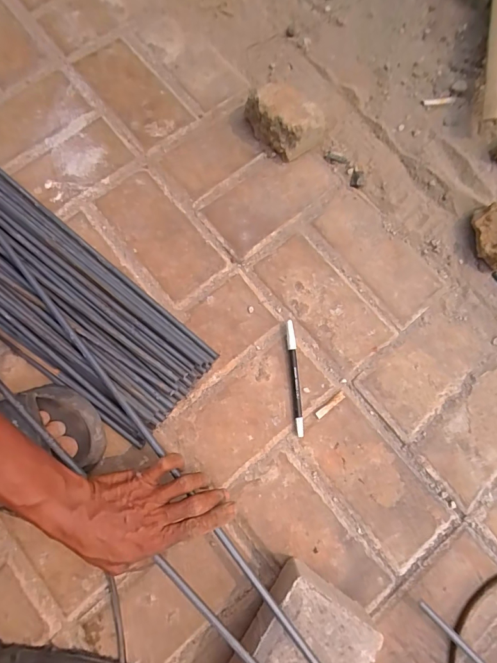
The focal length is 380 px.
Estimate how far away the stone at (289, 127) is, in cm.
53.9
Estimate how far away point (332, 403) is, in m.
0.478
